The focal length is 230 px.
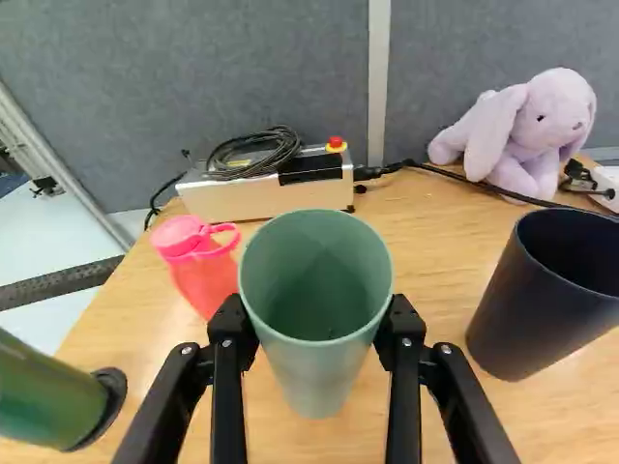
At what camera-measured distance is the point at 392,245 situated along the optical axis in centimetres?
38.7

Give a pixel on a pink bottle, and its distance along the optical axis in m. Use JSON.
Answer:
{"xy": [204, 266], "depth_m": 0.215}

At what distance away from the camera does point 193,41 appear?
43.1cm

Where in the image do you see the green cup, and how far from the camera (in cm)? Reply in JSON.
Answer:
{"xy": [316, 362], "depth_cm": 10.5}

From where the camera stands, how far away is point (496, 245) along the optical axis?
359 millimetres

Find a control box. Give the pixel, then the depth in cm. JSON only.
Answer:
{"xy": [266, 193], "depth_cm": 43.6}

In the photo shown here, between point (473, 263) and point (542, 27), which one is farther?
point (542, 27)

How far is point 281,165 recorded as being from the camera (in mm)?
431

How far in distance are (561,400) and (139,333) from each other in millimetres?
491

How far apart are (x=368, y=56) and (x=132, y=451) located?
61.3 centimetres

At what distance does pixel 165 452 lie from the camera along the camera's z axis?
0.085 meters

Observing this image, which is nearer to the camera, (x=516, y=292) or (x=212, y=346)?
(x=212, y=346)

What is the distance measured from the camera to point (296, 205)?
0.454 metres

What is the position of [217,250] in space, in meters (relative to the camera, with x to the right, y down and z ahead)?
(-0.093, 0.009, 0.210)

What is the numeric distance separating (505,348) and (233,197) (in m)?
0.444

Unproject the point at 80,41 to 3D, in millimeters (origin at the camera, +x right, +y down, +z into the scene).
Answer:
(-452, -381, 407)

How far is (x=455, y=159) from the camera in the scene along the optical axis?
55.8cm

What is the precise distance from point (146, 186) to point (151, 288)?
1.267 feet

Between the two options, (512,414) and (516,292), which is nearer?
(516,292)

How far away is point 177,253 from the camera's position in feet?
0.661
